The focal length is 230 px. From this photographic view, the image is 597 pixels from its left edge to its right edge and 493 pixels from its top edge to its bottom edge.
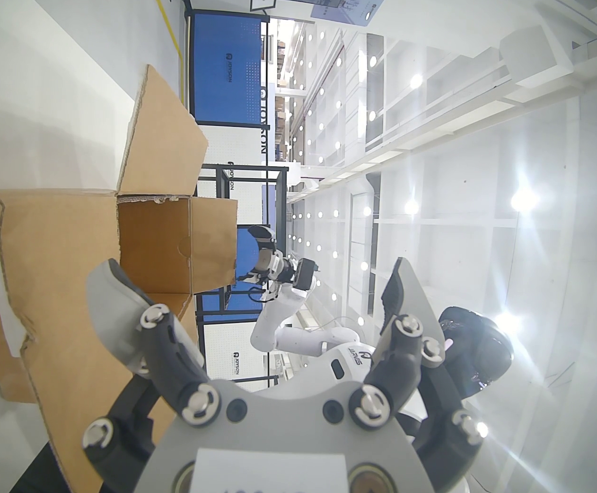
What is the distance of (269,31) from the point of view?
302.5cm

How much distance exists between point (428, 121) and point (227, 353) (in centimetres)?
539.9

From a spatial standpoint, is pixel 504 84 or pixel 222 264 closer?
pixel 222 264

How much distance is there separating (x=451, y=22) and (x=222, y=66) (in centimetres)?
299.6

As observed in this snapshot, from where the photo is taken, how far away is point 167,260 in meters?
0.495

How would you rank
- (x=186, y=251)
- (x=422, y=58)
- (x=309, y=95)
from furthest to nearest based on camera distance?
1. (x=309, y=95)
2. (x=422, y=58)
3. (x=186, y=251)

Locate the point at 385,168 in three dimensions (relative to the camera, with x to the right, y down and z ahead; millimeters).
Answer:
(2159, -1930, 5702)

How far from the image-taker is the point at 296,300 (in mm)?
673

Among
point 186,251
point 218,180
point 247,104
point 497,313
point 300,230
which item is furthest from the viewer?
point 300,230

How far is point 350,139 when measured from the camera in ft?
19.776

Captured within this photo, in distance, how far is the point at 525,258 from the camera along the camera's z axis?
3.291m

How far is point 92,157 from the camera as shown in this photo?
0.375 m

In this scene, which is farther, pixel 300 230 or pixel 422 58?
pixel 300 230

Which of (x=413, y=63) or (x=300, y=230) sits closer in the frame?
(x=413, y=63)

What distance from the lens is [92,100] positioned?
360 mm

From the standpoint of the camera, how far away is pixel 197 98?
2.823 meters

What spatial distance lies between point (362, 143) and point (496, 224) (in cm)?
354.4

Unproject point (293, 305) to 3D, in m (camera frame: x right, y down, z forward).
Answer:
(-0.015, 0.179, 0.684)

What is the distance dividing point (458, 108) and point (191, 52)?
4.300 metres

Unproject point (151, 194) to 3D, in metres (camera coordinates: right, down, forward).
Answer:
(-0.182, -0.065, 0.269)

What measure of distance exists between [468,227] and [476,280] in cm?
92.2

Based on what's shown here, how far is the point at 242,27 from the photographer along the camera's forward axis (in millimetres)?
2787

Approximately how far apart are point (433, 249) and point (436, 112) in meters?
2.609
